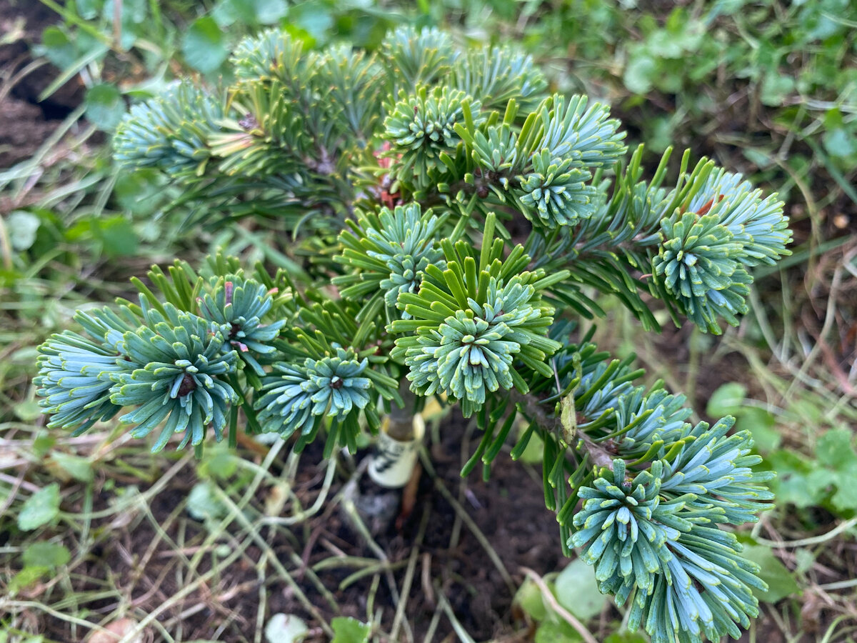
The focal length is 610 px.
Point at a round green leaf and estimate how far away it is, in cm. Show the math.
Position in the image: (579, 590)
Edge pixels: (568, 563), (591, 617)
Span in the image = sqrt((591 - 568)^2 + (617 - 563)^2) = 59 px
Real span ≈ 2.0 cm
Distance = focal length * real span / span in the image = 610 * 2.0 / 59 = 20.7 cm
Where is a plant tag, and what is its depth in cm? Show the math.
Position in the image: (396, 457)
Edge pixels: (378, 484), (421, 416)
Span in the image = sqrt((421 - 378)^2 + (484 - 416)^2) = 80 px
Real span ≈ 2.9 cm
Distance = focal length * real span / span in the image = 610 * 2.9 / 80 = 22.1 cm
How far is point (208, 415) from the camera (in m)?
0.132
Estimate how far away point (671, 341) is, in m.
0.311
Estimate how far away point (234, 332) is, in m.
0.144
